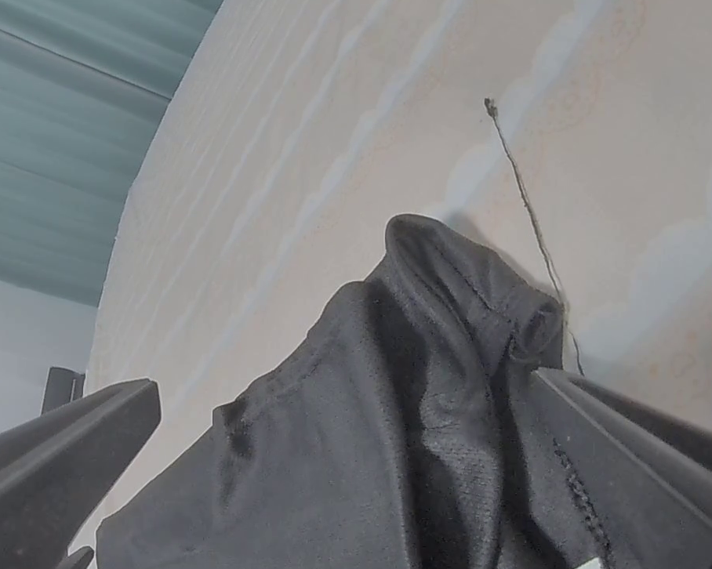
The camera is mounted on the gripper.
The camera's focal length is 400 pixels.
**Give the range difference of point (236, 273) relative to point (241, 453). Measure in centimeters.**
roughly 9.1 centimeters

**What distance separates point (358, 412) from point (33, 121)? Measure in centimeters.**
roughly 197.1 centimeters

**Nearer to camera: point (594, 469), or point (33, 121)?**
point (594, 469)

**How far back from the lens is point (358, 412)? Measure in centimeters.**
roughly 15.7 centimeters

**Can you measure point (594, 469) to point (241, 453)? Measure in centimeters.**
roughly 18.5 centimeters

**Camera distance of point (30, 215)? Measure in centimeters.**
roughly 172.7 centimeters

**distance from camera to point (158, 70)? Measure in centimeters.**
roughly 134.8 centimeters

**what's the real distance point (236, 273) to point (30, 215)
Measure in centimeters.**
roughly 215.6 centimeters

